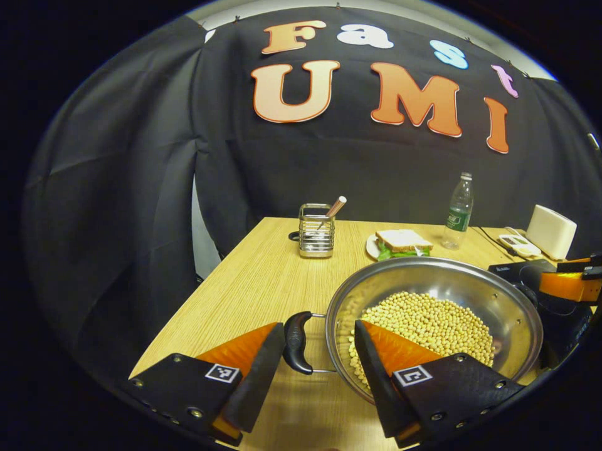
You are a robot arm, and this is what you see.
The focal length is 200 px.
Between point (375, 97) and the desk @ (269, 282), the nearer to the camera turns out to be the desk @ (269, 282).
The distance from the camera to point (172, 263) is 57.4 centimeters.
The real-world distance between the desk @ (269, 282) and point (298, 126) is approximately 57.7 centimeters.
